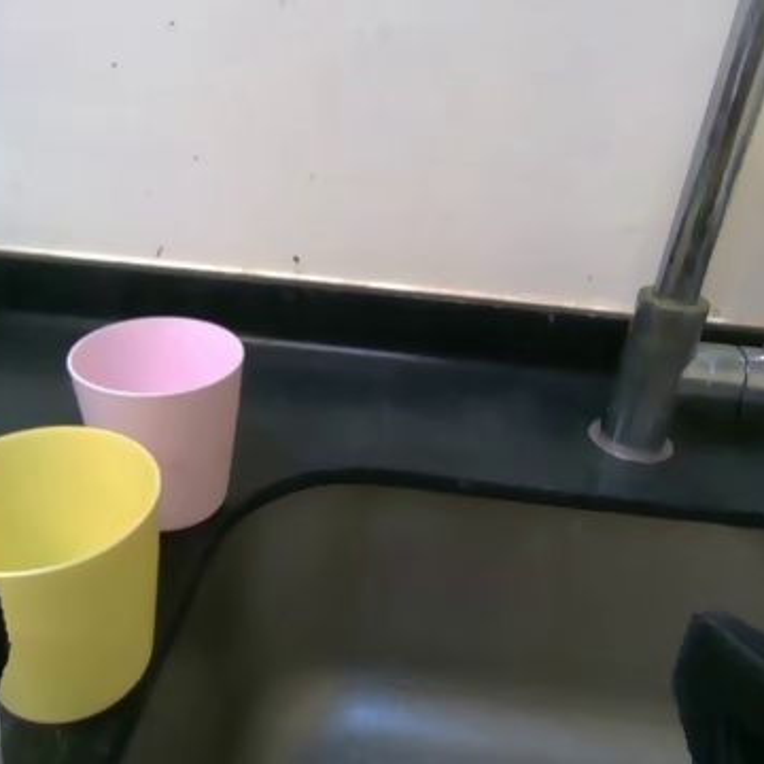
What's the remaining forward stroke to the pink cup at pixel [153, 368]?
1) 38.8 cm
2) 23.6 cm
2) 23.6 cm
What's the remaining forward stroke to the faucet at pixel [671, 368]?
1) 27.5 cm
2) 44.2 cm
1) 27.5 cm
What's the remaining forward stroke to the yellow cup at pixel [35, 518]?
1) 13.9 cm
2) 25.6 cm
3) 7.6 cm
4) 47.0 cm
1) 13.9 cm
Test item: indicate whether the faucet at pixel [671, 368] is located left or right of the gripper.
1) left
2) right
2) right
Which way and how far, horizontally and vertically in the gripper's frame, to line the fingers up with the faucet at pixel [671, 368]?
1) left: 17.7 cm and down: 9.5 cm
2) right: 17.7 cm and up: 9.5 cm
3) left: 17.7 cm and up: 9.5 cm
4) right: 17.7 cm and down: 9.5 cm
4) right: 17.7 cm and down: 9.5 cm
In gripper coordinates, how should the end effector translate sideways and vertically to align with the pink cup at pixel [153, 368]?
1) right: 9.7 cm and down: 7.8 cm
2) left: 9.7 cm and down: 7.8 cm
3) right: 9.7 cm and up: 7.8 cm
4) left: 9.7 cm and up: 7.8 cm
2) left: 9.7 cm and down: 7.8 cm
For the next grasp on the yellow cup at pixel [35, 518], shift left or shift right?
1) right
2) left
2) left
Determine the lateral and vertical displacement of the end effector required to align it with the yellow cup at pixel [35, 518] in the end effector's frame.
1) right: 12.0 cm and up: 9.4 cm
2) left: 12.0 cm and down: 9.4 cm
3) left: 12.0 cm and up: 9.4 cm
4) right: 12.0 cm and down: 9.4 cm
2) left: 12.0 cm and down: 9.4 cm
